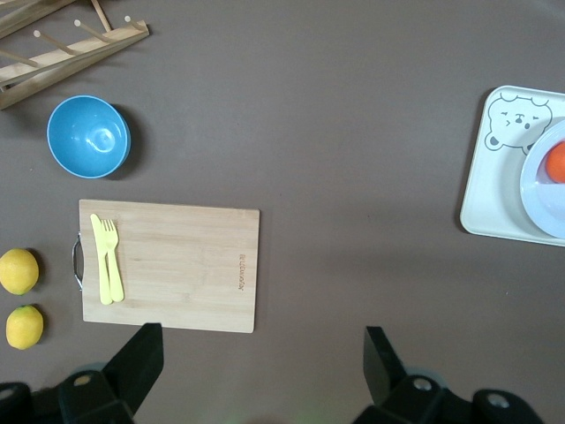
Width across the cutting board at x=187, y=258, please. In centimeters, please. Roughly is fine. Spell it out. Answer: Thirty-two centimetres
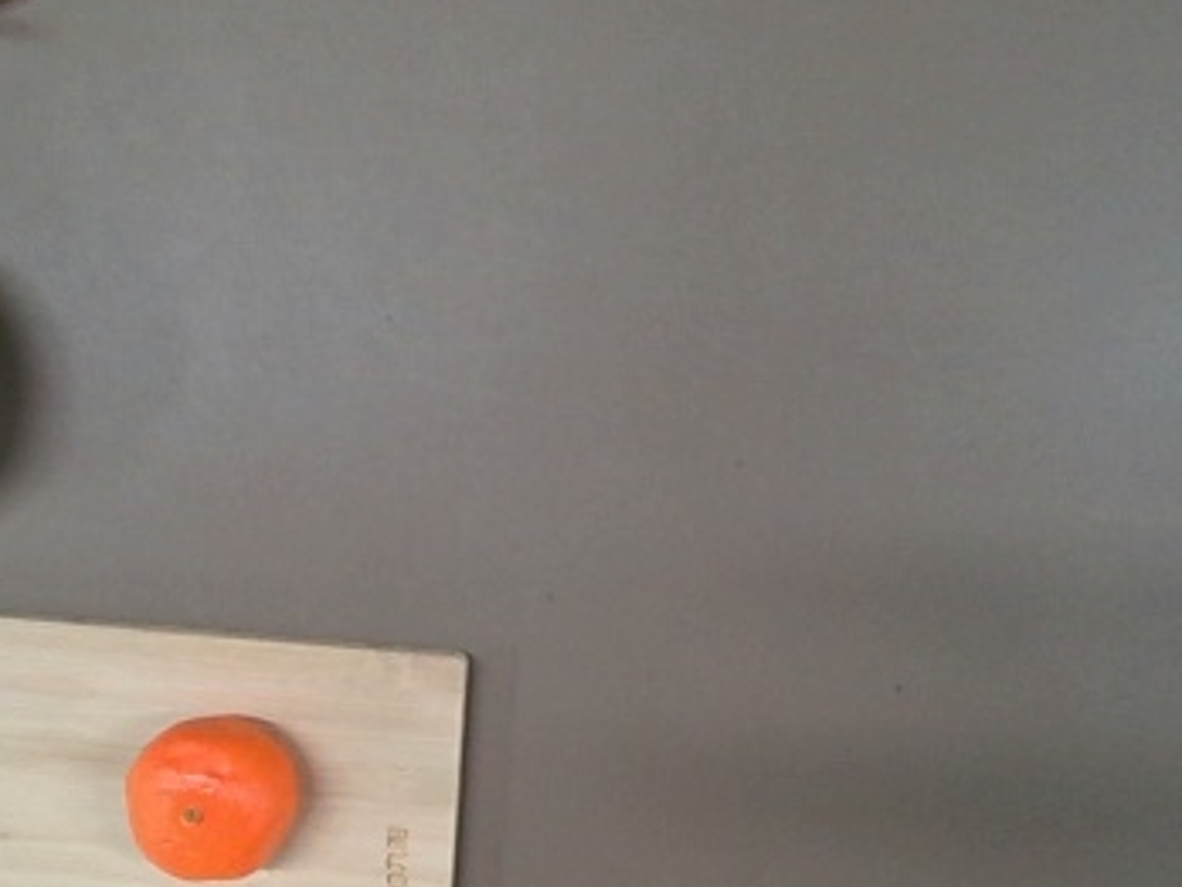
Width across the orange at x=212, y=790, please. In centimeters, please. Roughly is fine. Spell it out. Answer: Eight centimetres
